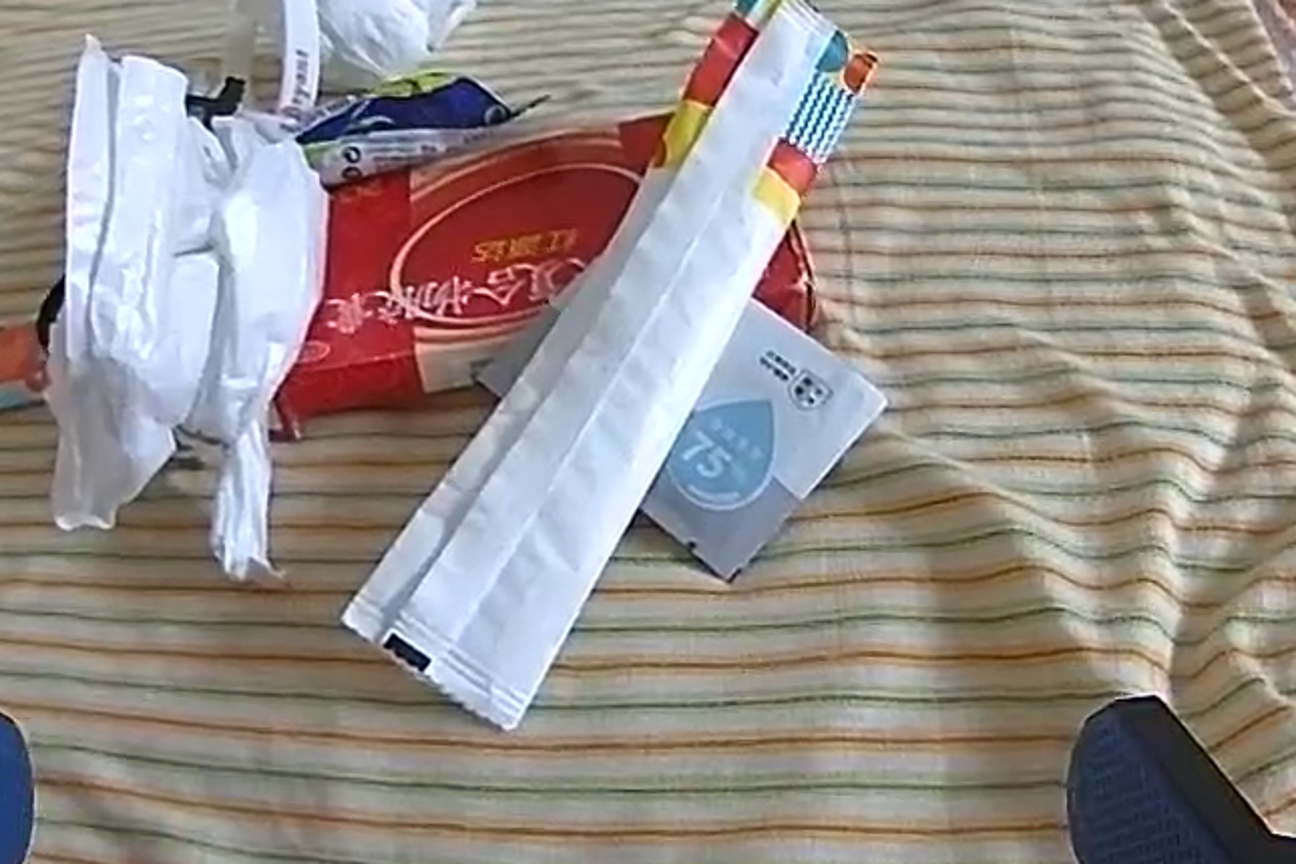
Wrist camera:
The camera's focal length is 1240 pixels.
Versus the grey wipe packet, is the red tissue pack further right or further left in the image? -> left
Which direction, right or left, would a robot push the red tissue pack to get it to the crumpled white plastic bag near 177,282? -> left
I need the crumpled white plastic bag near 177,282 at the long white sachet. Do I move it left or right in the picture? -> right
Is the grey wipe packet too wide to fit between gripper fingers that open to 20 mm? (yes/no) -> yes
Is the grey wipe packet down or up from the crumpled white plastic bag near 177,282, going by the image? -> down
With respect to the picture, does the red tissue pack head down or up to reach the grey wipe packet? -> down
